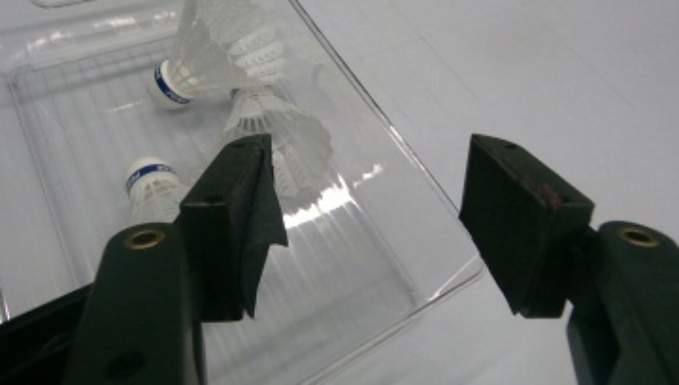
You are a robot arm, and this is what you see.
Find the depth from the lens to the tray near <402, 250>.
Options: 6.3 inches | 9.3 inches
9.3 inches

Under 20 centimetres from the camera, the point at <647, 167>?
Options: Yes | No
No

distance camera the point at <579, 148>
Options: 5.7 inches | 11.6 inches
11.6 inches

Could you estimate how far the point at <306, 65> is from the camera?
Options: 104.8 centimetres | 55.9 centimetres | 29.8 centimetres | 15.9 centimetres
29.8 centimetres

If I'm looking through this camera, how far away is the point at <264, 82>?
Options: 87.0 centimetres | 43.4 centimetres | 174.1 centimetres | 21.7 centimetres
21.7 centimetres

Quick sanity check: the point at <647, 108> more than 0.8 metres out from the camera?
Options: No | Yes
No

